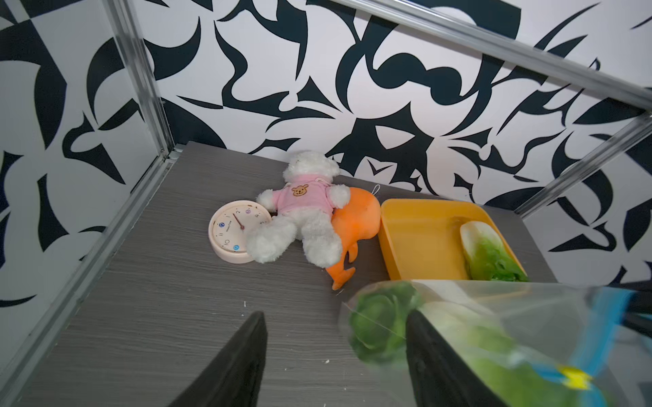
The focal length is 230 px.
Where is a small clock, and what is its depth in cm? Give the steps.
Position in the image: (238, 216)
Edge pixels: (222, 259), (249, 200)
Span in the image = sqrt((249 - 222)^2 + (259 - 200)^2) = 65 px
Real span: about 12.6 cm
Distance from the camera = focal length * real span / span in the image = 230 * 12.6 / 65 = 44.6 cm
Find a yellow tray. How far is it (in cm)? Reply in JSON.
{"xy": [419, 239], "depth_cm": 60.9}
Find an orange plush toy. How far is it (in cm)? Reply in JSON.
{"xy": [356, 219], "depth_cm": 49.3}
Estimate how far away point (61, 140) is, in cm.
36.5
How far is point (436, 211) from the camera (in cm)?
64.9
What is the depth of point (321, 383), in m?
0.378
